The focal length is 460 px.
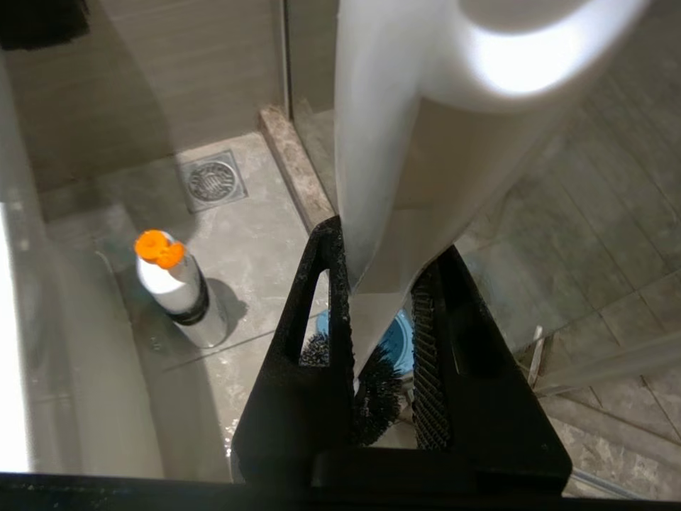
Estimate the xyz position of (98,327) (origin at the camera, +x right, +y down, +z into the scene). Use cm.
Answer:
(-29.6, 8.8, 55.2)

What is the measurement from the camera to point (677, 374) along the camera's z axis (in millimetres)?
689

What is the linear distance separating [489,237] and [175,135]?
554mm

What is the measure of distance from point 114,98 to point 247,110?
214 millimetres

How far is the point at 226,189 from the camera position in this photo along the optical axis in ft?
2.560

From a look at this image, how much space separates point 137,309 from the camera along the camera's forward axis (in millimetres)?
680

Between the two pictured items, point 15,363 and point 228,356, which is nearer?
point 15,363

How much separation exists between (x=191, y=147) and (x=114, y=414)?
476mm

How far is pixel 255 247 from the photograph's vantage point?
0.739 m

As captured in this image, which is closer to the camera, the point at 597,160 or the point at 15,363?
the point at 15,363

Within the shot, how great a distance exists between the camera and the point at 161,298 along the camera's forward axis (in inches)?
18.82

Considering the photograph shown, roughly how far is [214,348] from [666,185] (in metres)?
0.830

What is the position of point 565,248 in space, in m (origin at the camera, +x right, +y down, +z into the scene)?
(0.380, -0.011, 0.771)

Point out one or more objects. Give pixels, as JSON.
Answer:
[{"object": "toilet brush", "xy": [402, 178]}]

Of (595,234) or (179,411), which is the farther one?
(595,234)

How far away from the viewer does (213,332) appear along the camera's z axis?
622 mm

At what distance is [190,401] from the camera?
2.078ft

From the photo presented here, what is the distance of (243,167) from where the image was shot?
802 mm
